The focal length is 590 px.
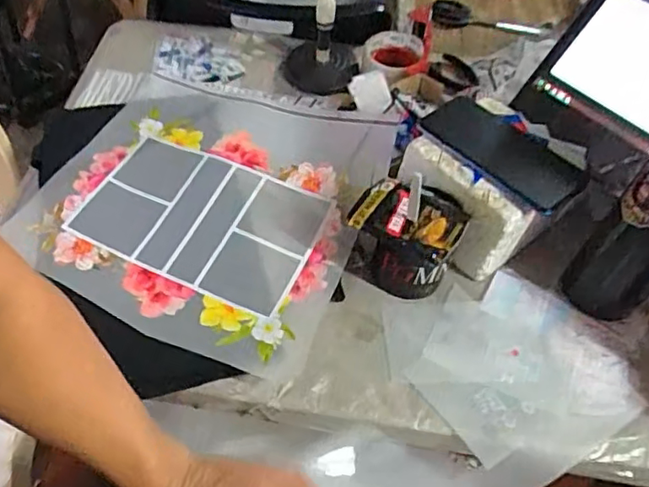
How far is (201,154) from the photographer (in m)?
0.717

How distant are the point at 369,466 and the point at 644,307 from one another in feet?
1.105

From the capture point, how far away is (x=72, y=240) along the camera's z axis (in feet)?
2.054

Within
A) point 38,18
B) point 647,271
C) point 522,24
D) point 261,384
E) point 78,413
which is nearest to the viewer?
point 78,413

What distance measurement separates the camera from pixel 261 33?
0.960 metres

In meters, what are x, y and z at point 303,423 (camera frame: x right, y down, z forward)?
(-0.022, 0.178, 0.582)

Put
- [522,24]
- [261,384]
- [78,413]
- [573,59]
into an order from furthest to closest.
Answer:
[522,24] → [573,59] → [261,384] → [78,413]

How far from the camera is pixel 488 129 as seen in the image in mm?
698

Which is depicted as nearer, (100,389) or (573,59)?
(100,389)

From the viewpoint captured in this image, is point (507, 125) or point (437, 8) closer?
point (507, 125)

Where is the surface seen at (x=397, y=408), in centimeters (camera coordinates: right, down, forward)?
(6.8, 15.9, 57.7)

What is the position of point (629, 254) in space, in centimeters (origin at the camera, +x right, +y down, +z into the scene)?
(29.3, 1.1, 60.8)

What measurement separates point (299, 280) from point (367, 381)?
0.125 meters

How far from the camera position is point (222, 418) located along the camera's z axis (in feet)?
1.942

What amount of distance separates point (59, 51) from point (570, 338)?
2077 millimetres

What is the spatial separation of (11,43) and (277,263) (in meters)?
1.975

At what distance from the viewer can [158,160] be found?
28.21 inches

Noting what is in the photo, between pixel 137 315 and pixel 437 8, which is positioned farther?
pixel 437 8

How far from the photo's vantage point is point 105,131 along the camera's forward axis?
754mm

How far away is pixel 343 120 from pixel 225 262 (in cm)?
23.0

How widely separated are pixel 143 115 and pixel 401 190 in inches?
14.68

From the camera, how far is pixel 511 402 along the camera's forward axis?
0.599m

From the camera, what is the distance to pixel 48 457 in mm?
1168
